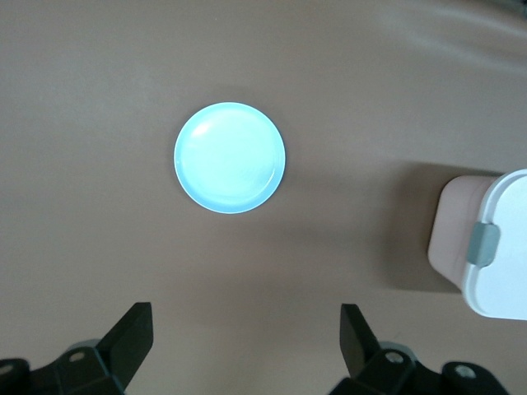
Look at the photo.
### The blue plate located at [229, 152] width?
The breadth of the blue plate located at [229, 152] is about 185mm.

